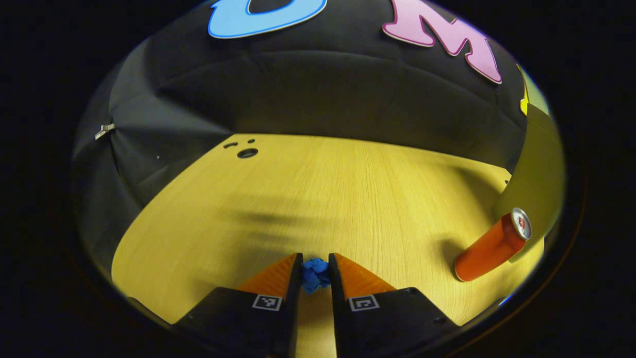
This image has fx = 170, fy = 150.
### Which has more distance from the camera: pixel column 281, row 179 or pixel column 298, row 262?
pixel column 281, row 179

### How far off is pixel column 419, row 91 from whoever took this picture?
roughly 27.4 centimetres

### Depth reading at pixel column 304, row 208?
roughly 24.5 centimetres

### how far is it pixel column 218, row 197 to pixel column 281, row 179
roughly 12.5 centimetres

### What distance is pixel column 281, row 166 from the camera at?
roughly 34.2 centimetres

